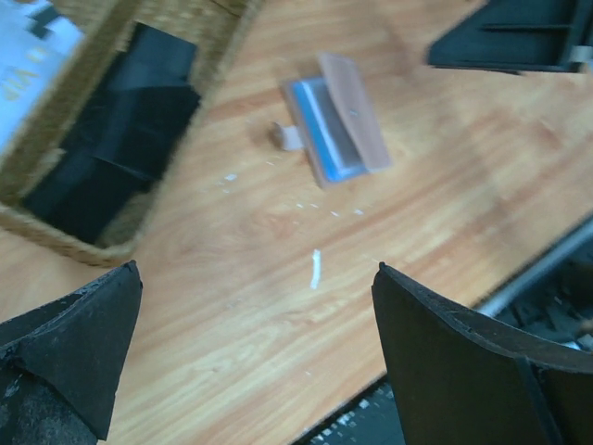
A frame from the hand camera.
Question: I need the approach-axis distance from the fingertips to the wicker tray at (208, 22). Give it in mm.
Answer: 276 millimeters.

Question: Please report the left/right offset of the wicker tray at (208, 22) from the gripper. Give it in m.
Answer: 0.045 meters to the left.

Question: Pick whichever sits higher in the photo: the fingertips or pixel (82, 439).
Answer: The fingertips.

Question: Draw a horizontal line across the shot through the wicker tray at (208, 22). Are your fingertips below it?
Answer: Yes.

